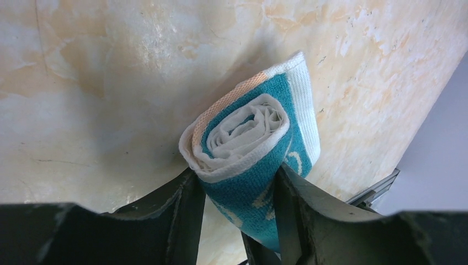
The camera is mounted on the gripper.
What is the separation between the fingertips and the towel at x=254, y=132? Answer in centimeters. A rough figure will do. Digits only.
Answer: 4
